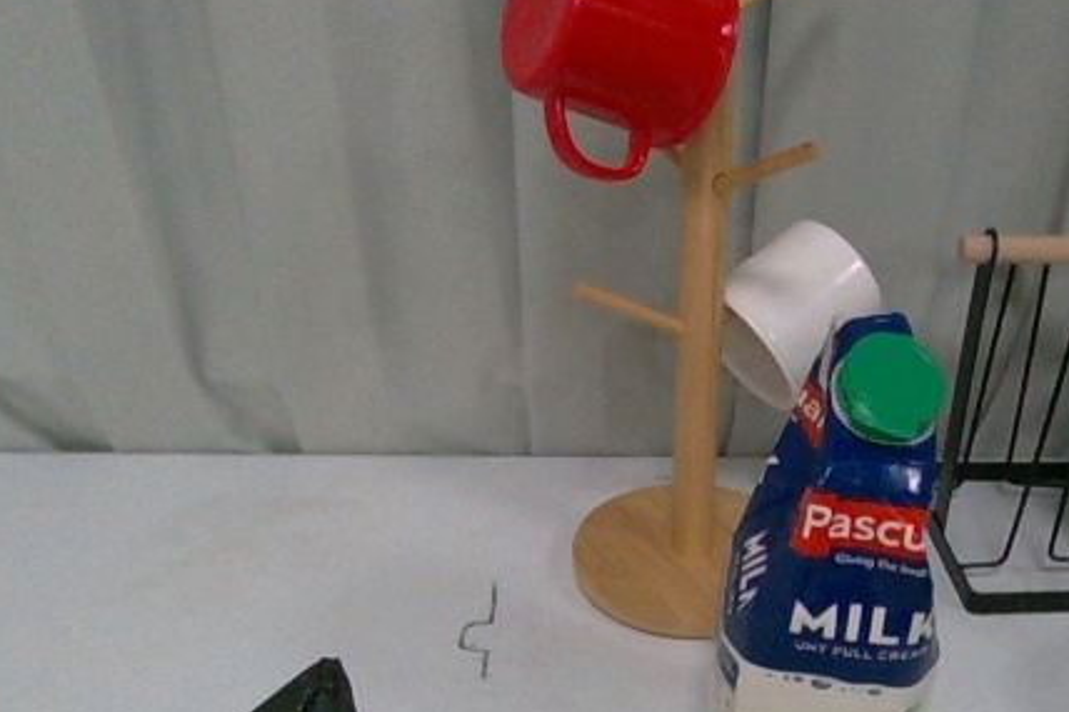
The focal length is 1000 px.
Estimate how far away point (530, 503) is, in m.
0.59
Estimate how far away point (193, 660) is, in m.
0.47
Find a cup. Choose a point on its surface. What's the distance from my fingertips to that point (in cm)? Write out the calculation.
Where the fingertips would meet: at (739, 673), depth ≈ 10.2 cm
Cup: at (620, 28), depth ≈ 35.5 cm
Forward = object depth - fingertip depth = 35.5 - 10.2 = 25.3 cm
Right of the fingertips ≈ -2.0 cm
Down from the fingertips ≈ -17.7 cm
Total distance = √(forward² + right² + down²) = √(25.3² + (-2.0)² + (-17.7)²) = 30.9 cm
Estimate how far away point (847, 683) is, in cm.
30.7
